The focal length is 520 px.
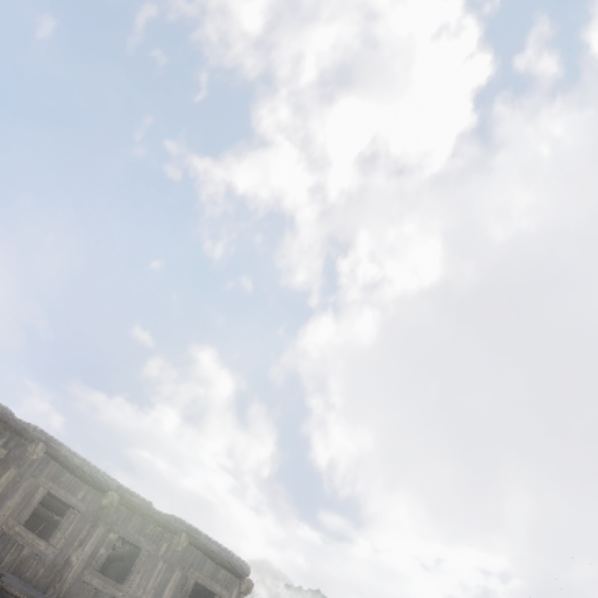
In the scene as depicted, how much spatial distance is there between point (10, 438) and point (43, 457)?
3.05 ft

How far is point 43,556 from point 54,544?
0.34m

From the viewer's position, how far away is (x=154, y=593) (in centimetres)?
1294

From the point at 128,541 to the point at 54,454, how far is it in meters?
2.90

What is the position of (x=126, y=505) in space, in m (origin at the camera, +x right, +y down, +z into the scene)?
(-4.53, 5.43, 13.48)

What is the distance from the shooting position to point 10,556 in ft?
38.3

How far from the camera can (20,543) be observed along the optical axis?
11.8 m

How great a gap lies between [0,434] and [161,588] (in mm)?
5567

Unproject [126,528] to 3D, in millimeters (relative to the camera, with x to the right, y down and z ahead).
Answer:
(-4467, 5937, 13277)

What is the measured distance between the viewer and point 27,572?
1171 cm

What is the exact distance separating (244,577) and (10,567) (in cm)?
592

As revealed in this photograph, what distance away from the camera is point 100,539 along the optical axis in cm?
1282

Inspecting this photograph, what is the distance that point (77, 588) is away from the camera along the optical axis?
12.1 metres

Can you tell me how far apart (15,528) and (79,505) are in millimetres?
1470

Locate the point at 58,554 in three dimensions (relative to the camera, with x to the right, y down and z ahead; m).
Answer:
(-5.76, 6.11, 12.19)

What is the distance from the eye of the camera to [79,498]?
13.0 metres

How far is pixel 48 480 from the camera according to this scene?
41.6 feet

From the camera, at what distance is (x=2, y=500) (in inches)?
474
